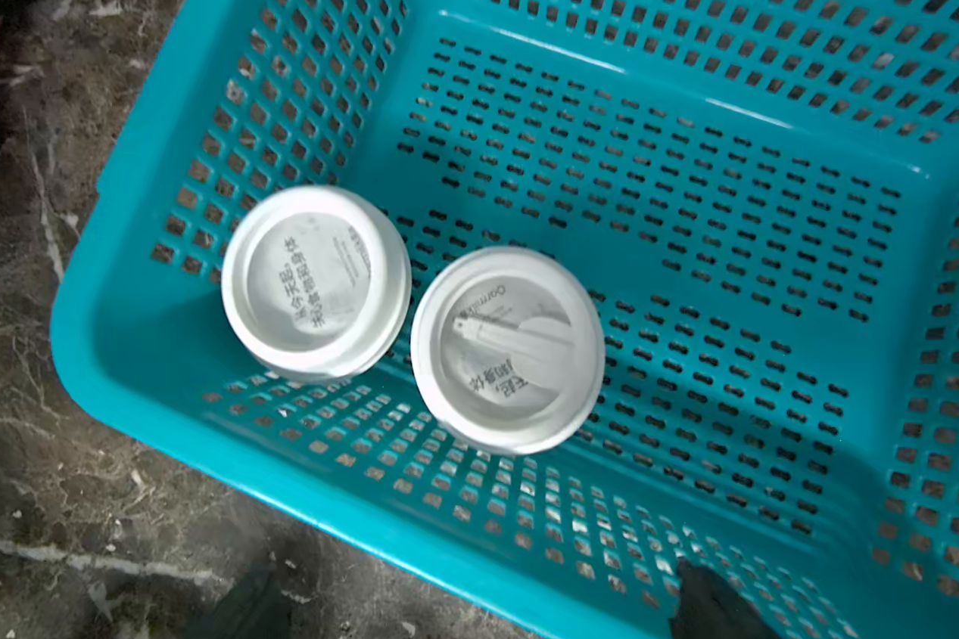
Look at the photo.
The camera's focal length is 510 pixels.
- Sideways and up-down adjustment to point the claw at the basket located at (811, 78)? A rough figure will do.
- Right 158 mm, then up 67 mm.
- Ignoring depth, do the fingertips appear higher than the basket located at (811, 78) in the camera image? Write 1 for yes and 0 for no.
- 0.
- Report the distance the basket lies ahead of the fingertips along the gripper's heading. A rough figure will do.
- Approximately 198 mm.
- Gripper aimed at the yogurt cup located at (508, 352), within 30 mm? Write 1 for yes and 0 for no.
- 1
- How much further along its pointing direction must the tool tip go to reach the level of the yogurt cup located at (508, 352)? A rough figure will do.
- Approximately 97 mm.
